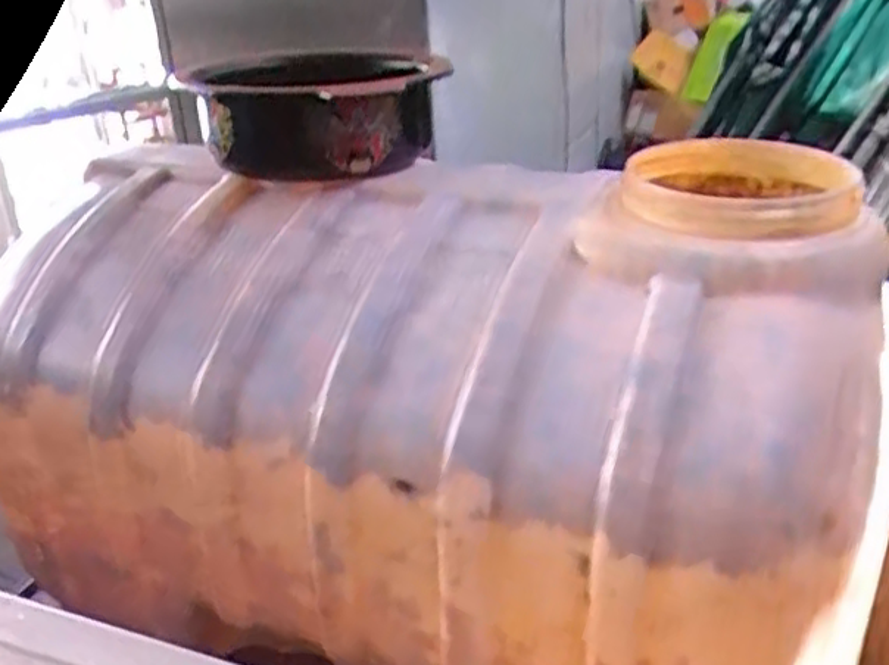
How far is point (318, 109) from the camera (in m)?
1.02
